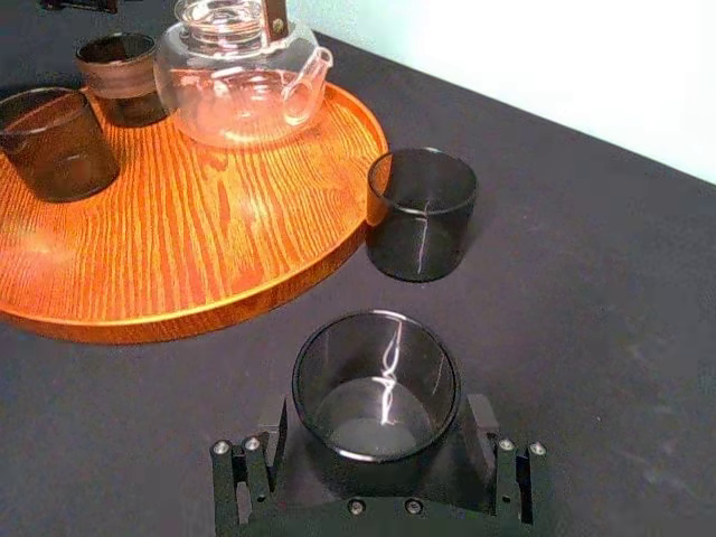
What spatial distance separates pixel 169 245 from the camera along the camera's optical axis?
0.979 ft

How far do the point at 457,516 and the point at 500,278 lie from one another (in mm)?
185

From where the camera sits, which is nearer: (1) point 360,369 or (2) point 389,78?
(1) point 360,369

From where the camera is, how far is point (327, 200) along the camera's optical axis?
331mm

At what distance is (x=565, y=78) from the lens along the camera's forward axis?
1.260 feet

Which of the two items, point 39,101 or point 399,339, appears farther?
point 39,101

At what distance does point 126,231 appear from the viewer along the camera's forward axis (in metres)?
0.31

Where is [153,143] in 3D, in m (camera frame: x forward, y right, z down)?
(0.385, -0.182, -0.116)

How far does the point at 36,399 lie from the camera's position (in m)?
0.23

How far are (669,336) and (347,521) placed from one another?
227mm

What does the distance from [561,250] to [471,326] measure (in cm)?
9.5

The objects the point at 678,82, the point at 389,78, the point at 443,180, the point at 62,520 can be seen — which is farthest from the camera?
the point at 389,78

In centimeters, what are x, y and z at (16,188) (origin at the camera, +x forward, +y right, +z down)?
(34.1, -26.9, -6.8)

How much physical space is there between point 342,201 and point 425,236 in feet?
0.32

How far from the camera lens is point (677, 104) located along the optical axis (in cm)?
33.5

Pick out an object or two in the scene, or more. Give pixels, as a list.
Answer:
- glass (376, 386)

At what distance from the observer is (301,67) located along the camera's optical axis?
34.0 cm

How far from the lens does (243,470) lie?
152 millimetres
